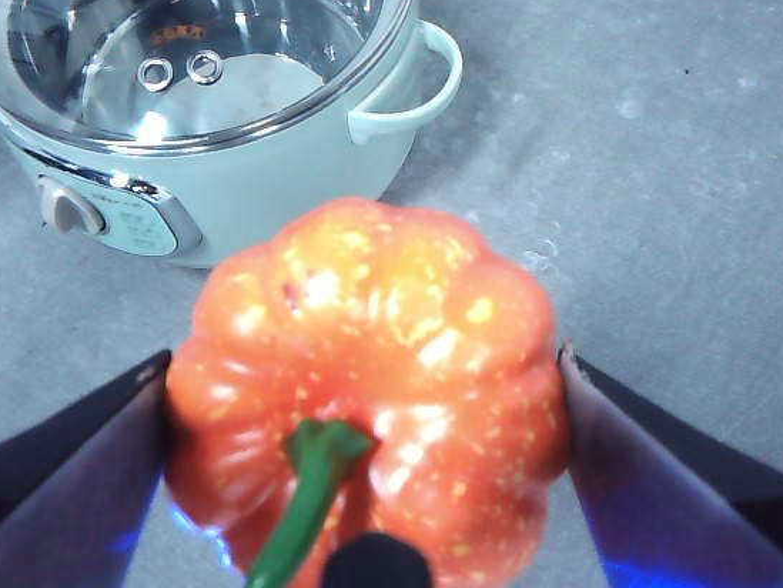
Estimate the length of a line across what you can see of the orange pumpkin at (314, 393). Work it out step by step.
Real size ≈ 6.5 cm
Edge pixels: (167, 393), (561, 393)
Size in pixels = 561 - 167 = 394 px
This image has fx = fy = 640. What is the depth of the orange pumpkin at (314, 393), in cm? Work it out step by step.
Distance = focal length · real size / size in pixels = 640 · 6.5 / 394 = 10.6 cm
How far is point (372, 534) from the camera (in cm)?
7.1
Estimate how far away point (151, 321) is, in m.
0.398
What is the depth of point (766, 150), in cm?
43.5
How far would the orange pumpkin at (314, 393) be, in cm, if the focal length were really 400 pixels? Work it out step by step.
Distance = focal length · real size / size in pixels = 400 · 6.5 / 394 = 6.6 cm
